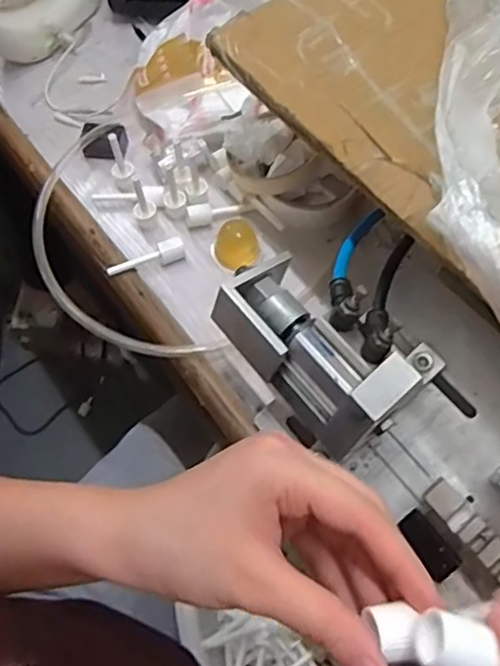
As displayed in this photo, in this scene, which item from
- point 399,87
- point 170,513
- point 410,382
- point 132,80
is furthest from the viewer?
point 132,80

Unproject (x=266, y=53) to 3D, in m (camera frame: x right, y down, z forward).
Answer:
(0.011, -0.195, 0.389)

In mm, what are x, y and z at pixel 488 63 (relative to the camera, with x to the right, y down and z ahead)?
(139, -159, 331)

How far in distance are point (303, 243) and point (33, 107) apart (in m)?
0.307

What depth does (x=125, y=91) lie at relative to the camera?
53.9 cm

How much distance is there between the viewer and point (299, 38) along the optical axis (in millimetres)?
396

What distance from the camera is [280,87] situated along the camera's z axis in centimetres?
37.4

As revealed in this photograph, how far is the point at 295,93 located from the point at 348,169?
6.9 centimetres

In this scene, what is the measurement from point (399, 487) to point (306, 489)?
0.171 m

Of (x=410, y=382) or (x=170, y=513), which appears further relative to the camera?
(x=410, y=382)

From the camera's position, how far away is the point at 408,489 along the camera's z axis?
394 millimetres

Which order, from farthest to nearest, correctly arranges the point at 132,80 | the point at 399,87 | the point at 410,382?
the point at 132,80 → the point at 399,87 → the point at 410,382

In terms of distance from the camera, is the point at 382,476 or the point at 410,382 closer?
the point at 410,382

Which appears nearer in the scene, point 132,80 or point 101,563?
point 101,563

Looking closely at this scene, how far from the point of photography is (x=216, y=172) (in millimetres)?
509

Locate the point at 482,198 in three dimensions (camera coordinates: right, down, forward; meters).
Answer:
(0.109, -0.065, 0.276)

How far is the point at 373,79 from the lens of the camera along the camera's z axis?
0.378 meters

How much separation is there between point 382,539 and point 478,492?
0.549 feet

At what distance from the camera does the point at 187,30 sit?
1.695 feet

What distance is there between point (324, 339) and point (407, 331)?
73 mm

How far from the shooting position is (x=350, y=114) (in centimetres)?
36.6

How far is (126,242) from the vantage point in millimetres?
501

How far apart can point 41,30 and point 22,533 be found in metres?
0.503
